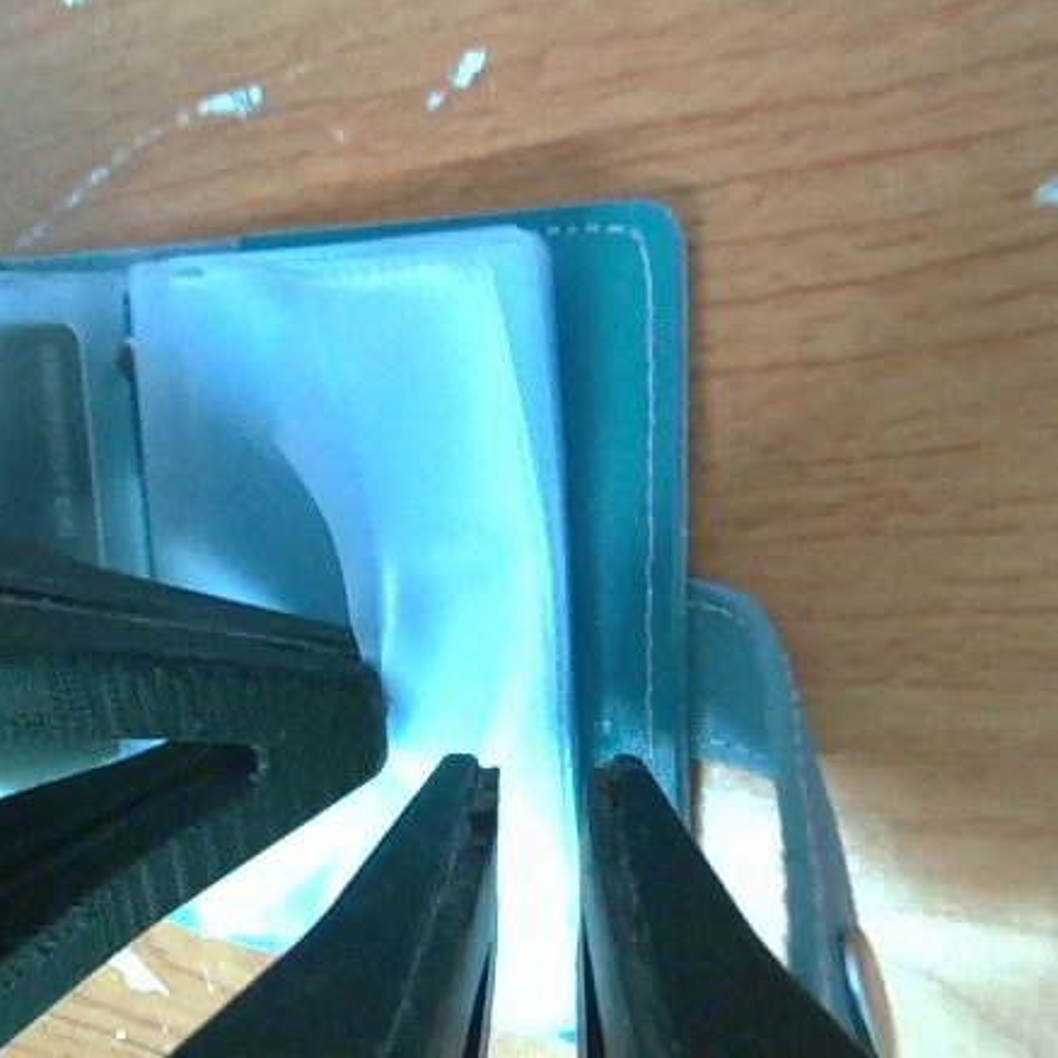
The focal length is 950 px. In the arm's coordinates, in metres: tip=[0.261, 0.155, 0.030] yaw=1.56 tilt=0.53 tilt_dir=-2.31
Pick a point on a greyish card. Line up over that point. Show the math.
Greyish card: pixel (6, 419)
Going straight down, the gripper lands at: (614, 728)
Gap right in the image ≈ -0.094 m
Gap up in the image ≈ 0.036 m
Image right, in the arm's axes = (cos(yaw), sin(yaw)) = (cos(1.56), sin(1.56)) = (0.011, 1.000)
Image up, in the arm's axes = (-sin(yaw), cos(yaw)) = (-1.000, 0.011)
Move = gap right · image right + gap up · image up = -0.094 · (0.011, 1.000) + 0.036 · (-1.000, 0.011) = (-0.037, -0.094) m
New position = tip + move = (0.261, 0.155) + (-0.037, -0.094) = (0.224, 0.061) m
Length of the move = √((-0.037)² + (-0.094)²) = 0.101 m
Lined up before moving (within 0.02 m)? 0.101 ≥ 0.02, so no
